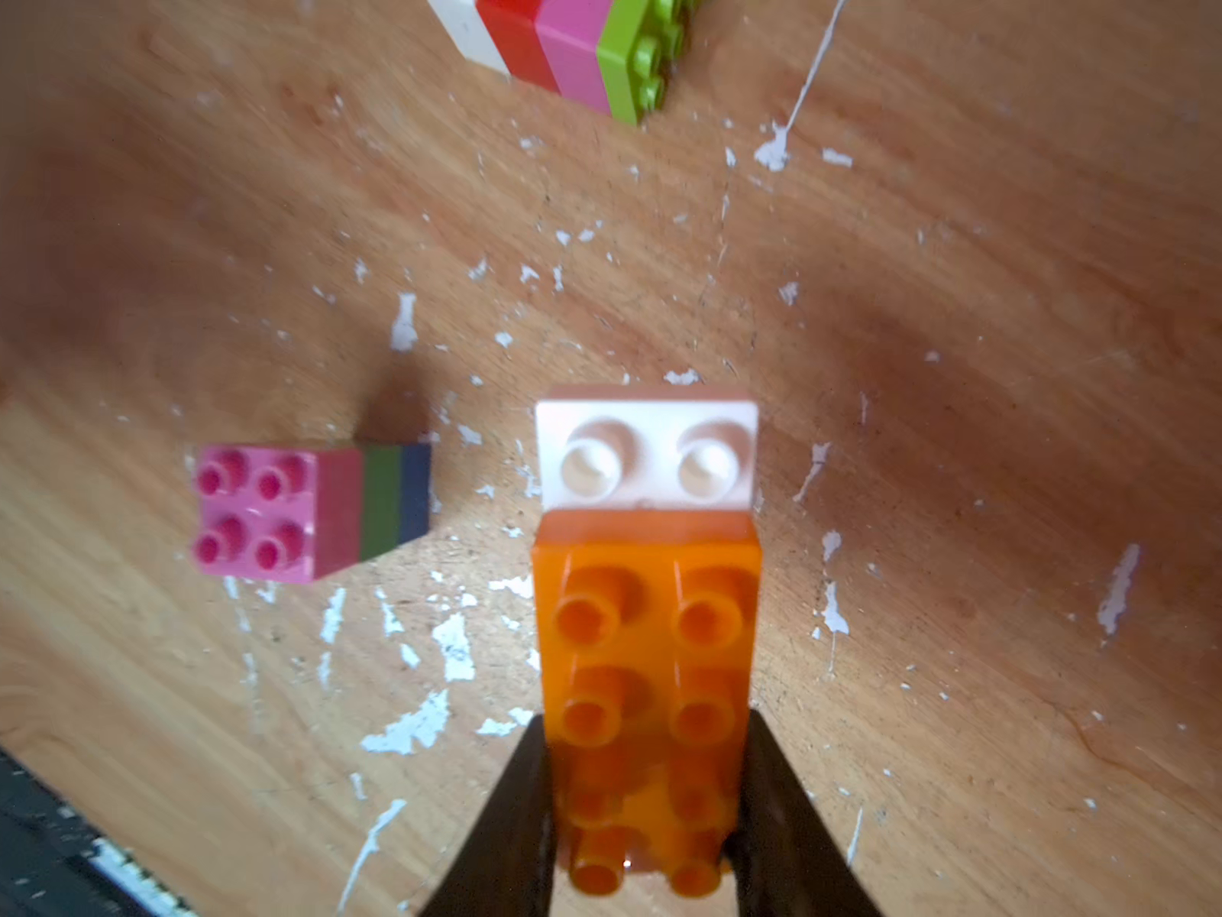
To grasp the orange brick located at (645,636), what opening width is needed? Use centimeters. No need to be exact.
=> 3 centimeters
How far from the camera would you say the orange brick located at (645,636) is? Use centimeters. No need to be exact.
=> 7 centimeters
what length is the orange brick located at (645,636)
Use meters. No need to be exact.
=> 0.06 meters
